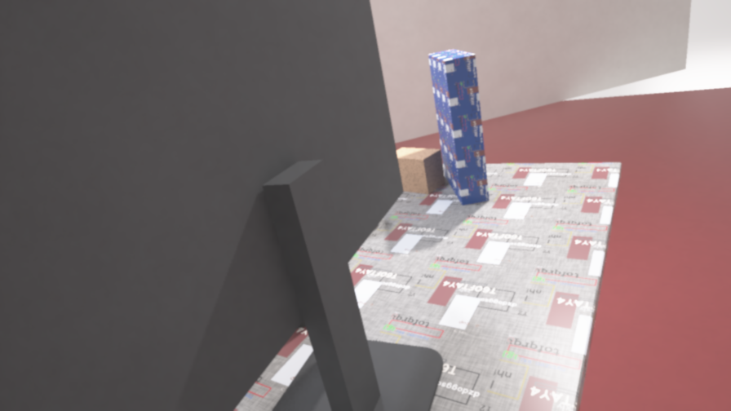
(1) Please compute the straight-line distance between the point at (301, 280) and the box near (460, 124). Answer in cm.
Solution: 57.0 cm
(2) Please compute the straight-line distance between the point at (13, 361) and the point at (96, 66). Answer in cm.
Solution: 14.2 cm
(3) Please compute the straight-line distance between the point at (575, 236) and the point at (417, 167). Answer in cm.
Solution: 38.1 cm
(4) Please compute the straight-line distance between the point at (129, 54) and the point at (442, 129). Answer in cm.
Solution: 79.5 cm
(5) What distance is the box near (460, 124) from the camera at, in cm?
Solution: 83.2 cm
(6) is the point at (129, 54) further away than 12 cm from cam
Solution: yes
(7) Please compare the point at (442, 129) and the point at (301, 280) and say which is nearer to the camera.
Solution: the point at (301, 280)
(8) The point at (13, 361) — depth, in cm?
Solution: 18.4 cm
